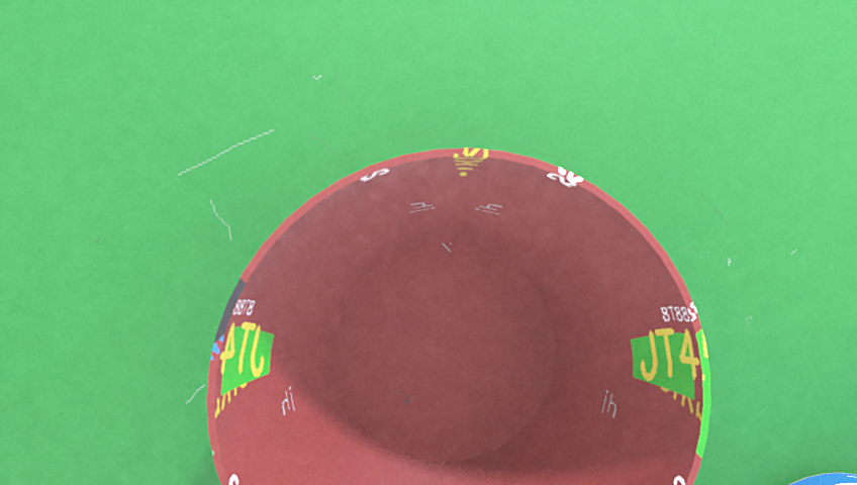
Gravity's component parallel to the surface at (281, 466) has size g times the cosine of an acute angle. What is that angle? 21 deg
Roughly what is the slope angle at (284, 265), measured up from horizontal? 71 deg
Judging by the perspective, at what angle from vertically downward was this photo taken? 4 deg
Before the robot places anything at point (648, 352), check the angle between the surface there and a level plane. 69 deg
